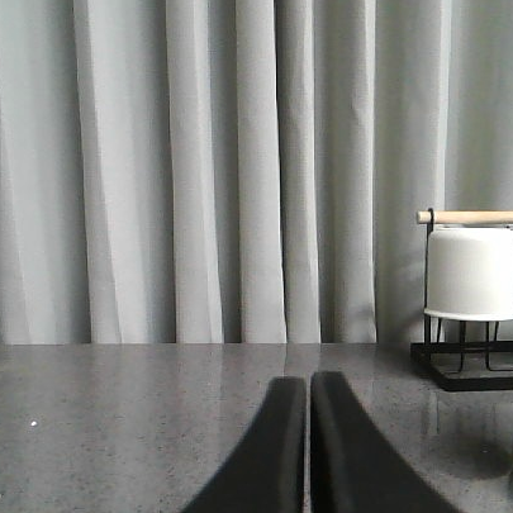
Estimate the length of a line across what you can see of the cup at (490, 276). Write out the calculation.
True size ~ 8.9 cm
Endpoints: (490, 228), (490, 321)
Size in pixels = 321 - 228 = 93 px
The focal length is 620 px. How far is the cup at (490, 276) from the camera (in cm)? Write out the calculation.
Depth = focal length * true size / size in pixels = 620 * 8.9 / 93 = 59.3 cm
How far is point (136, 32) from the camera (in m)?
0.759
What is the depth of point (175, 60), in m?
0.739
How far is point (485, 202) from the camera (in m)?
0.805
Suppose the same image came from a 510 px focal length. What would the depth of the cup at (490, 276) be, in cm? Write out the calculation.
Depth = focal length * true size / size in pixels = 510 * 8.9 / 93 = 48.8 cm
